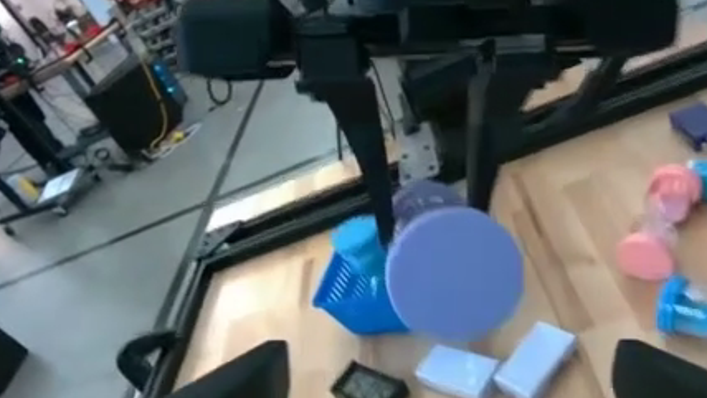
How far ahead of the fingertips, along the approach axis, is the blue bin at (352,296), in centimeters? Still 37.5cm.
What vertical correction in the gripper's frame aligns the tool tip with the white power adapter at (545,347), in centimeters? Move 13.8cm down.
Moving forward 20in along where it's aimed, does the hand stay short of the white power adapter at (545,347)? no
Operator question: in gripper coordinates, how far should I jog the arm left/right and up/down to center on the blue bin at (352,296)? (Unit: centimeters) You'd move 6.3cm left and 14.5cm down.
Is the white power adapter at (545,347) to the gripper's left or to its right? Easy: right.
